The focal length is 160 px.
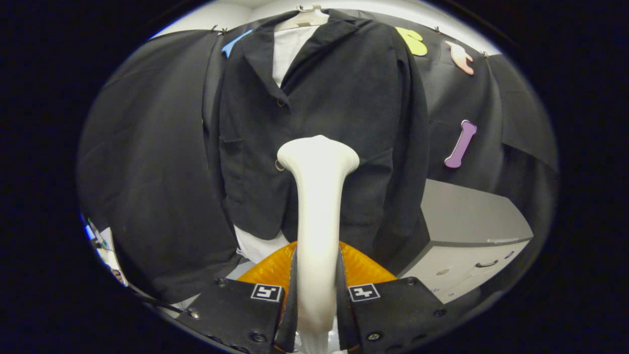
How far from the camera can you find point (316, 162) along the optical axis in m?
0.143

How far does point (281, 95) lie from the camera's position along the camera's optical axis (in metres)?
0.247

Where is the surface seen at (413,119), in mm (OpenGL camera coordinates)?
(172, 116, -230)

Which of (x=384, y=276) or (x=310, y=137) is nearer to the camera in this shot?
(x=384, y=276)

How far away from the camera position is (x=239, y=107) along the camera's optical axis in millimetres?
280

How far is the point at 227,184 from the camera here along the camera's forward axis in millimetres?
344

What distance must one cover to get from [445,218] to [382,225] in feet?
0.477

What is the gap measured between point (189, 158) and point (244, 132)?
743 mm

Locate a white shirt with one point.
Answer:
(289, 49)

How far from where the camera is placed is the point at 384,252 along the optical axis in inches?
13.18

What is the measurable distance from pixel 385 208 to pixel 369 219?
0.056m

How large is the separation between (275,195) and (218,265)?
4.530ft

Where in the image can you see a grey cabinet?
[466,231]

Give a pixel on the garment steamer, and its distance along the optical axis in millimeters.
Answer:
(317, 196), 129 millimeters

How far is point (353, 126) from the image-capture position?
0.236 meters

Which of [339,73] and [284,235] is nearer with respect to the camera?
[339,73]

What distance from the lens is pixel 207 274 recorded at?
86.9cm

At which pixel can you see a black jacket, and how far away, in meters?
(340,105), 0.231 meters

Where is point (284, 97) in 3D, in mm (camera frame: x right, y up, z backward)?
(-53, 159, -248)

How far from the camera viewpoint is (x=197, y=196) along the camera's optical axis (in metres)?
0.834

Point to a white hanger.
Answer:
[302, 16]
